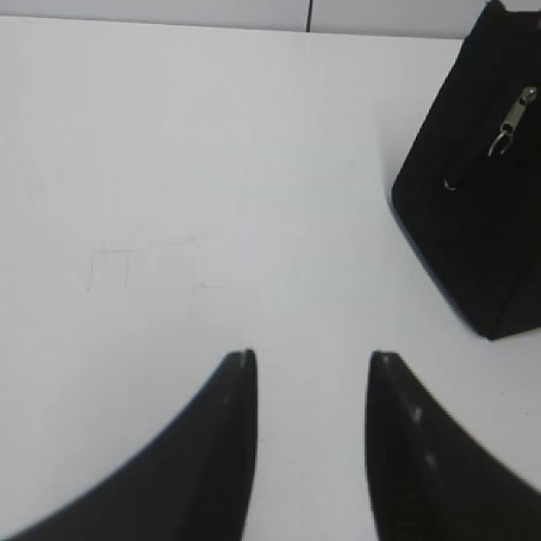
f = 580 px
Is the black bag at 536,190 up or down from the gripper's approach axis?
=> down
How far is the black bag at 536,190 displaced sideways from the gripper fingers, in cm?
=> 13.6 cm right
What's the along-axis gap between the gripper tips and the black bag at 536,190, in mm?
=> 240 mm
